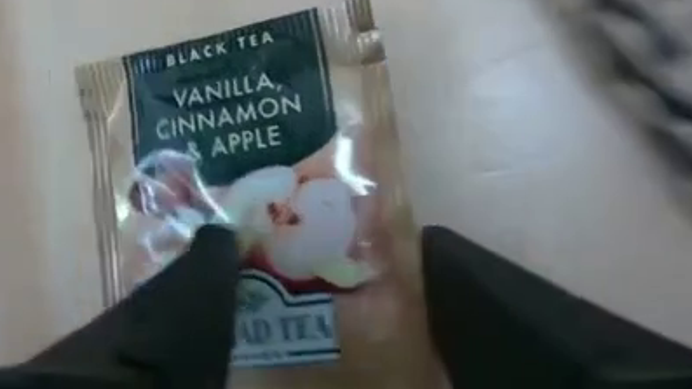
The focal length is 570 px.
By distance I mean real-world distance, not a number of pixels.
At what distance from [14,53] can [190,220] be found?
0.06 m

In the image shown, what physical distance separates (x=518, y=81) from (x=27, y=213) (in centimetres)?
10.7

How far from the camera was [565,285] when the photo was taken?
0.11 m

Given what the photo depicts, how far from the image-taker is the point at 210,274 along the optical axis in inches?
3.26

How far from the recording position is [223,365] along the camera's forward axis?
0.09 m

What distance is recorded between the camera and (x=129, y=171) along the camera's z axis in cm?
10.9

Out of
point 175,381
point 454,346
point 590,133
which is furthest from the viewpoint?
point 590,133

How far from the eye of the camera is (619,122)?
0.12 m

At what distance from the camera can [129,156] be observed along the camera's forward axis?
0.360ft

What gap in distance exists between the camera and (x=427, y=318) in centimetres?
10.8

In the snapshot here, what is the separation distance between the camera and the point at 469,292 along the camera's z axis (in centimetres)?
8.8

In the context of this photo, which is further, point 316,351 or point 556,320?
point 316,351

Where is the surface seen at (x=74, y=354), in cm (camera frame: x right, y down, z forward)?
(-2.9, 1.7, 5.9)

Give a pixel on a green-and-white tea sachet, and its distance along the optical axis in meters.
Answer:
[248,189], 0.103 meters

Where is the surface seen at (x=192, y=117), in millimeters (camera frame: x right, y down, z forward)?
(-30, -15, 105)

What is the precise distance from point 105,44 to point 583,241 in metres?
0.11

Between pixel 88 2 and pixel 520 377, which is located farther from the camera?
pixel 88 2
